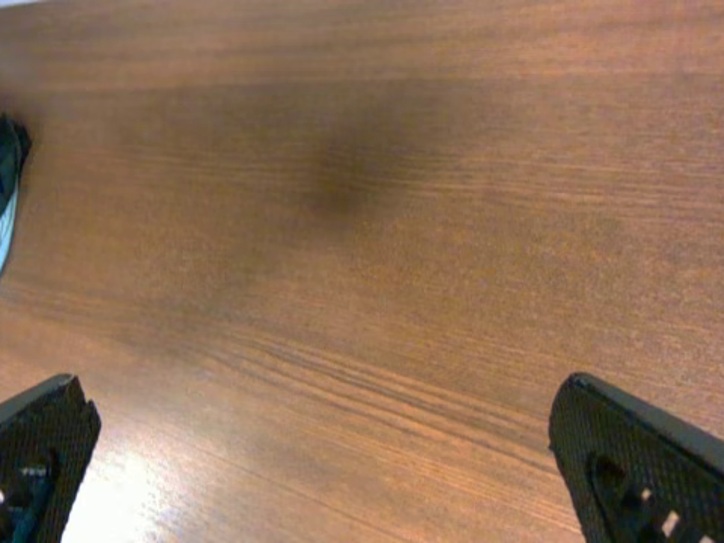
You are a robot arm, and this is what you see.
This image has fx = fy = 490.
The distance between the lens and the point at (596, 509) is 9 cm.
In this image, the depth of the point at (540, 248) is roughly 34 cm.
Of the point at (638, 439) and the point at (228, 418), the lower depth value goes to the point at (638, 439).
